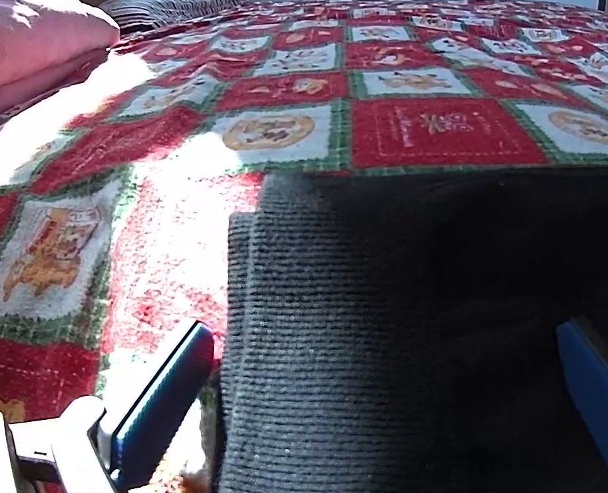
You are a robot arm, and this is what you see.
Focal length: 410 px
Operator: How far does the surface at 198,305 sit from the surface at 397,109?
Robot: It comes to 16.8 centimeters.
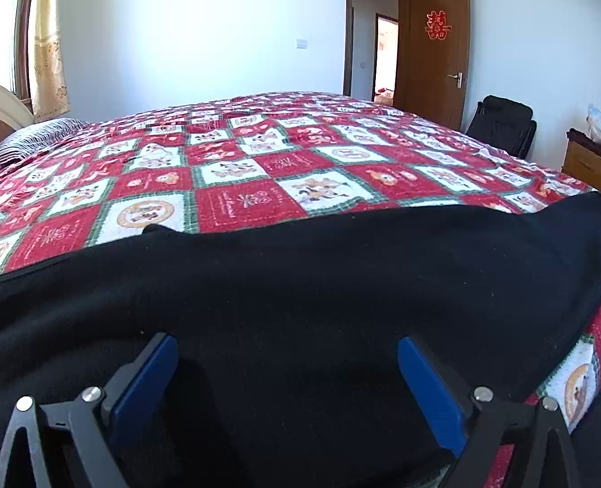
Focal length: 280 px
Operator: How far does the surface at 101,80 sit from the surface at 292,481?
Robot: It comes to 249.4 centimeters.
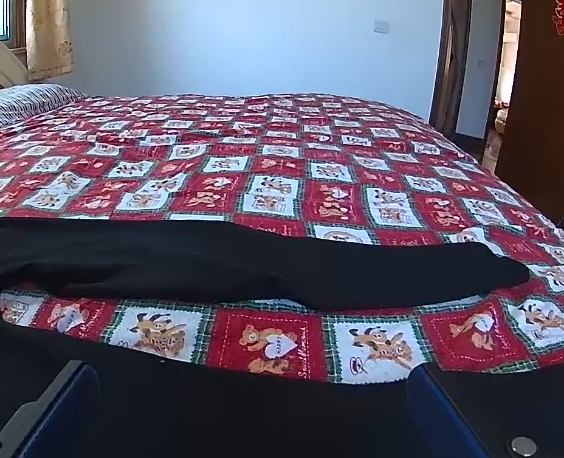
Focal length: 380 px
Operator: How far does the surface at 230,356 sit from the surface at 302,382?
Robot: It comes to 6.4 centimeters.
